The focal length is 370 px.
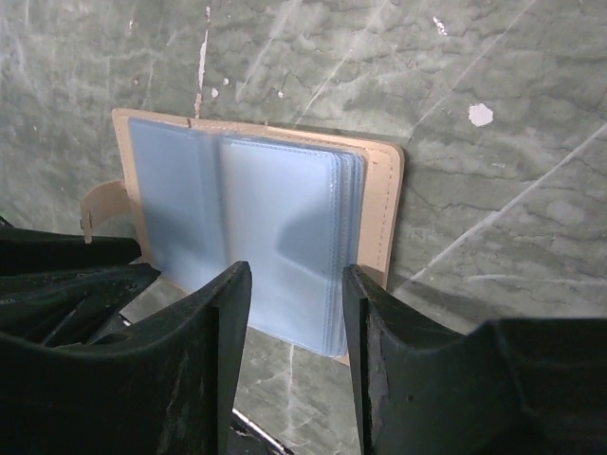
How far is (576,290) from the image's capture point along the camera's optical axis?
0.120 metres

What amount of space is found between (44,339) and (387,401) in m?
0.163

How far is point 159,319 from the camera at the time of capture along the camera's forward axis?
88 millimetres

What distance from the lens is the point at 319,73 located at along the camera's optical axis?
0.456 feet

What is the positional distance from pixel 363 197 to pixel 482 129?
47 millimetres

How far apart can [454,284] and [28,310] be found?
7.00 inches

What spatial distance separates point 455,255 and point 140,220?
0.576 ft

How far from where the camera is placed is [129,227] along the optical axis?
24.0 cm

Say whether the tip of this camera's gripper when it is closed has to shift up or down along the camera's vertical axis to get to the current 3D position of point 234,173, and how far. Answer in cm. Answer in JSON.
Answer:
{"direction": "up", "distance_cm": 4.0}

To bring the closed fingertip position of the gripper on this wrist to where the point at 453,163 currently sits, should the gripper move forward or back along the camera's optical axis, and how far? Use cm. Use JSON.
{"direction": "back", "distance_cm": 2.4}

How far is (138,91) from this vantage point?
0.630 ft

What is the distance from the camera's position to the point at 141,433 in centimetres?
6.3

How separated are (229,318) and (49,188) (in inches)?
9.50

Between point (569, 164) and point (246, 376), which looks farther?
point (246, 376)

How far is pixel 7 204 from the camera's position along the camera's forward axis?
1.079 ft

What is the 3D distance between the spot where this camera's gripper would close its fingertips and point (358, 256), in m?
0.023

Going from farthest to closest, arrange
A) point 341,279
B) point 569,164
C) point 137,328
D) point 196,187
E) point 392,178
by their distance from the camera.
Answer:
point 196,187, point 341,279, point 392,178, point 569,164, point 137,328

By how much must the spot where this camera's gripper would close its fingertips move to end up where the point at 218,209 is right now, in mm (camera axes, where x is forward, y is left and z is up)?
(33, 42, 24)

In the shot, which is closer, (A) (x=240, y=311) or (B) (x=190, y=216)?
(A) (x=240, y=311)

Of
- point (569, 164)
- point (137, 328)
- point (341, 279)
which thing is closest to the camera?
point (137, 328)

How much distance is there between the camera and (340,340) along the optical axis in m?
0.174

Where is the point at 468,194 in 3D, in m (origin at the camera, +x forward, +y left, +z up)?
(0.127, -0.054, 0.010)

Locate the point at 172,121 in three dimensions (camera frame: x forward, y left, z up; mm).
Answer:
(181, 67, 50)

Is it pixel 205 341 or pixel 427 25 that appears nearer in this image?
pixel 205 341

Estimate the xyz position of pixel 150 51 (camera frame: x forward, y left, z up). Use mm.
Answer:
(179, 77, 84)

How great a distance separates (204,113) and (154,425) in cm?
14.2

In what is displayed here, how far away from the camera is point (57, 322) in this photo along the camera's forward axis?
0.564 feet
